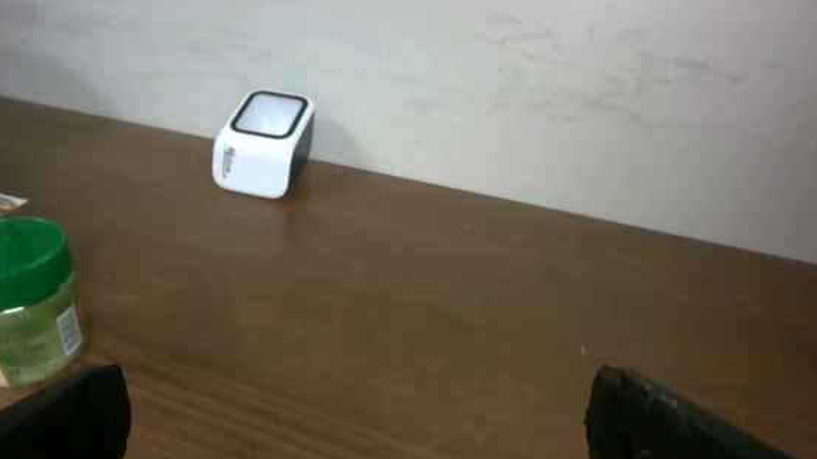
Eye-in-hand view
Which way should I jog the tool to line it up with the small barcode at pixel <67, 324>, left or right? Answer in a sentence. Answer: Measured against the claw, the small barcode at pixel <67, 324> lies left.
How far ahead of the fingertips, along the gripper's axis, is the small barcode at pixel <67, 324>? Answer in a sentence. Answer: Along where the gripper points, the separation between its tips and the small barcode at pixel <67, 324> is 6.6 in.
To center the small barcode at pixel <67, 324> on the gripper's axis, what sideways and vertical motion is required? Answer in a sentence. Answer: The in-plane displacement from the gripper axis to the small barcode at pixel <67, 324> amounts to 6.9 in left and 4.4 in down.
